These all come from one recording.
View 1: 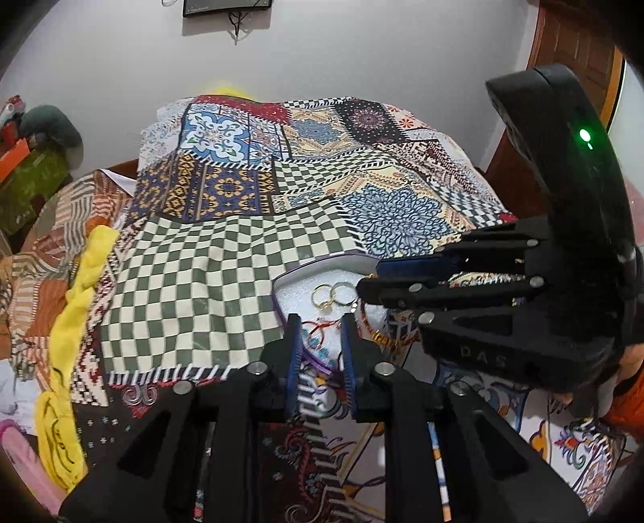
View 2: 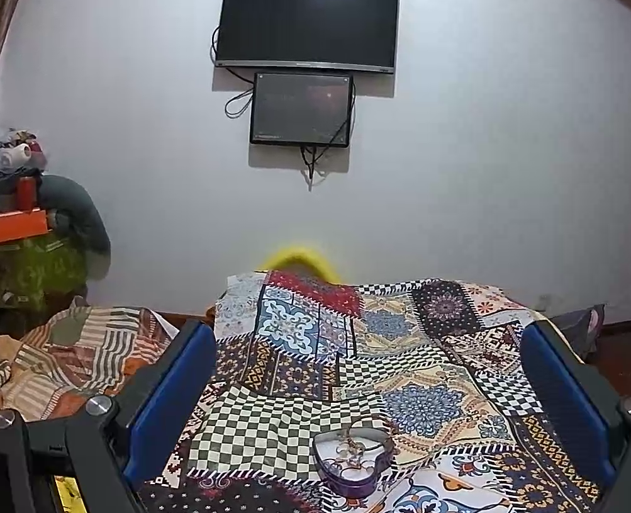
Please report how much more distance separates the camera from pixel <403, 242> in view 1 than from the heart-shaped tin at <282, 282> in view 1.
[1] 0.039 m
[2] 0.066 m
2

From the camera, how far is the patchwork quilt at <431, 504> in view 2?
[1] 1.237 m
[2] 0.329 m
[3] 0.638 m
2

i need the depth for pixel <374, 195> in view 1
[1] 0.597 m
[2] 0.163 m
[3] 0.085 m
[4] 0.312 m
4

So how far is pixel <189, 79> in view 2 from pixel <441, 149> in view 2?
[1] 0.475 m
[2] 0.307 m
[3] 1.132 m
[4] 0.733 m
3

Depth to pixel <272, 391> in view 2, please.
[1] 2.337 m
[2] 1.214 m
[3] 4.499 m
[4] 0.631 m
4

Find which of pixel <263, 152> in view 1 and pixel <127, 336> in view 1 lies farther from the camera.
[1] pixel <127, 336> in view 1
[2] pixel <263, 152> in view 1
2

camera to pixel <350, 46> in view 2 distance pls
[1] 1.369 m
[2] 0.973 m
1

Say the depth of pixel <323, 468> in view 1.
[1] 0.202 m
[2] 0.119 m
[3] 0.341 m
2

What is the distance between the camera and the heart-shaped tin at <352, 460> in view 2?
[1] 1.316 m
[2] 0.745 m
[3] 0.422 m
3

